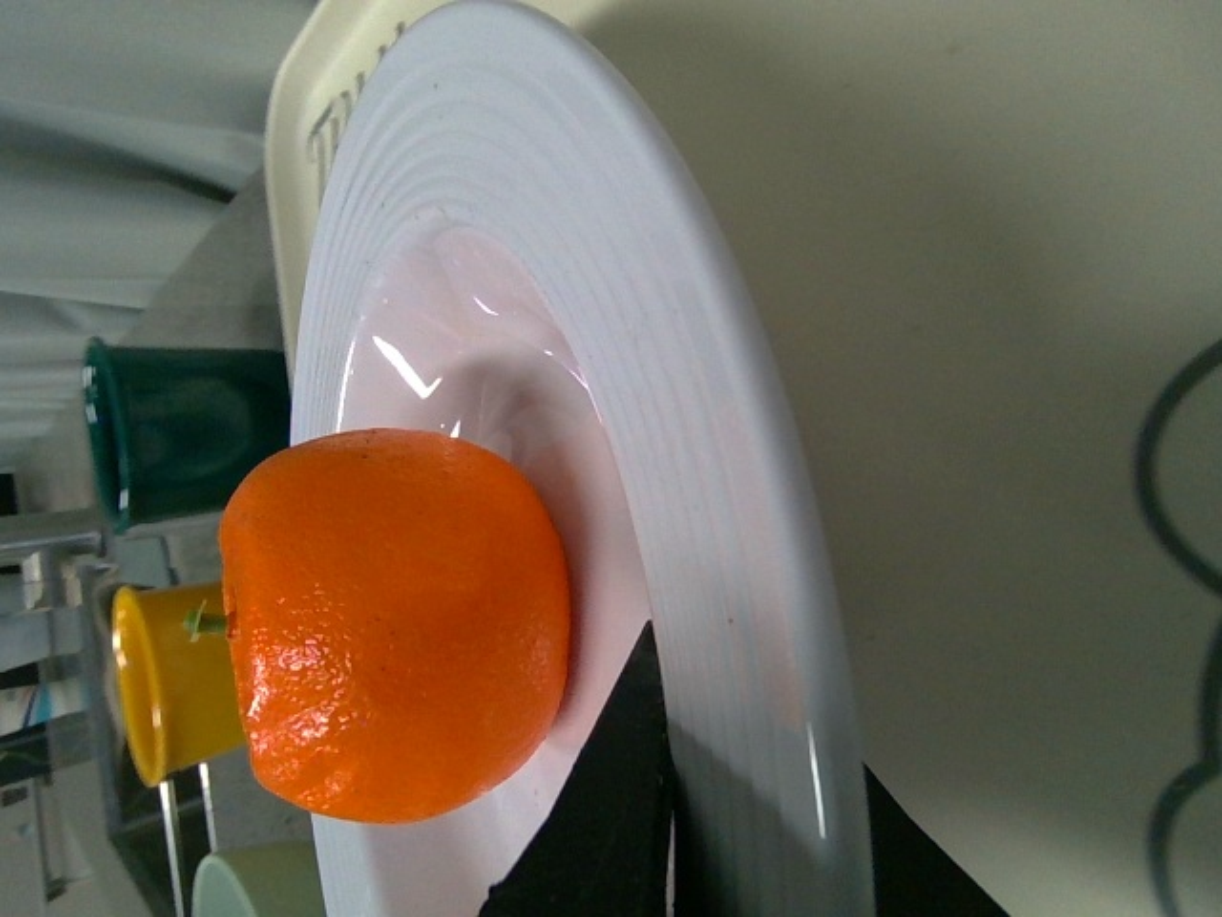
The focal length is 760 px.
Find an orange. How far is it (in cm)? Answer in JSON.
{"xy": [390, 621], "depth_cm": 12.1}
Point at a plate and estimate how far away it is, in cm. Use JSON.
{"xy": [631, 383], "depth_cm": 7.6}
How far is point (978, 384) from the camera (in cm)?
10.3
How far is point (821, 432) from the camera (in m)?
0.123
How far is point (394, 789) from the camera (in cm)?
12.8
